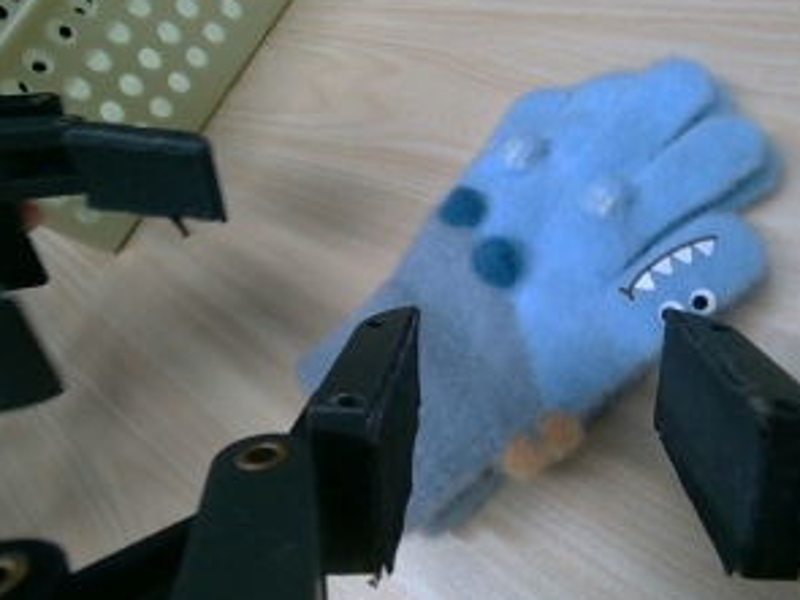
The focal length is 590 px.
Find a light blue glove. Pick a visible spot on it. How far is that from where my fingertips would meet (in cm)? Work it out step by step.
Where the fingertips would meet: pixel (528, 343), depth ≈ 11.2 cm
Light blue glove: pixel (584, 234), depth ≈ 15.2 cm
Forward = object depth - fingertip depth = 15.2 - 11.2 = 4.0 cm
Right of the fingertips ≈ 1.7 cm
Down from the fingertips ≈ -2.6 cm
Straight-line distance = √(forward² + right² + down²) = √(4.0² + 1.7² + (-2.6)²) = 5.1 cm
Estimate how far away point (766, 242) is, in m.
0.141
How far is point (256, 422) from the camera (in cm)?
19.8
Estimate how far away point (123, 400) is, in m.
0.238
